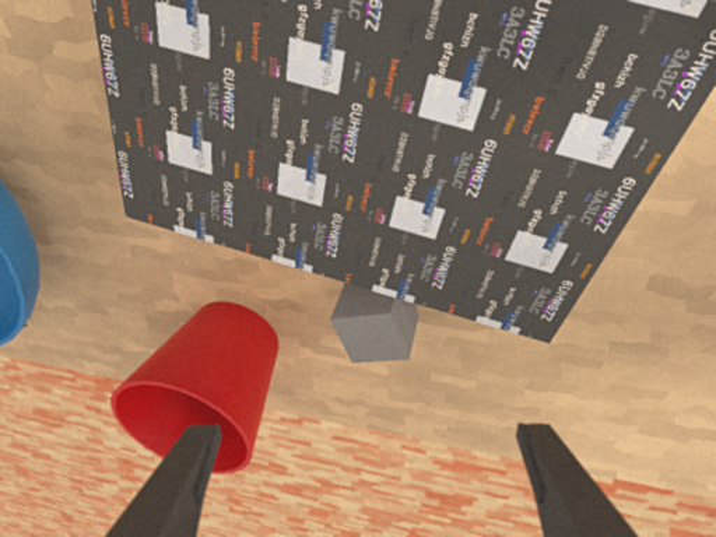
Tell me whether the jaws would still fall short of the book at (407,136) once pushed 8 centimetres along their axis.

yes

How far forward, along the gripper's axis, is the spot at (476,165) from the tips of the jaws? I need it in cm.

11.0 centimetres

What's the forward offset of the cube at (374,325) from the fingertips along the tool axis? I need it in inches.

5.1 inches

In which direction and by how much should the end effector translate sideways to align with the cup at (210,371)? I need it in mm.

left 87 millimetres

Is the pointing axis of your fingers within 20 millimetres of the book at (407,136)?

no

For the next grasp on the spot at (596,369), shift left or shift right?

right

